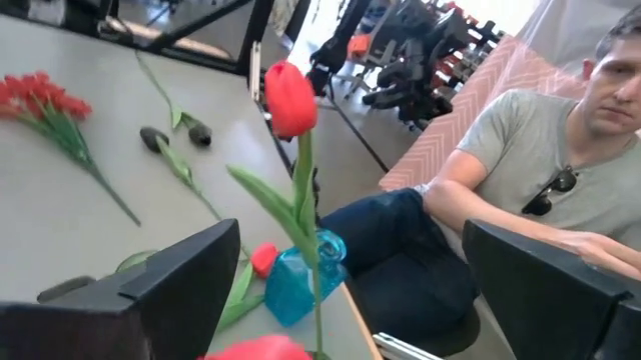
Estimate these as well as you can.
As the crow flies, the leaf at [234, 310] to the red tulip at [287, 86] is 0.281m.
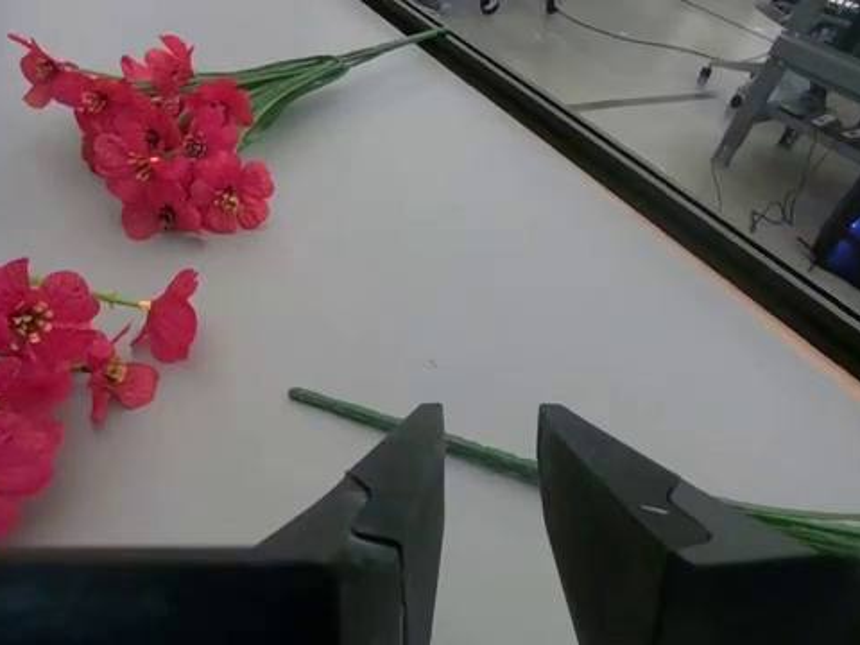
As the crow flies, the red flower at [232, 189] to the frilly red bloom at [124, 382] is 0.103m.
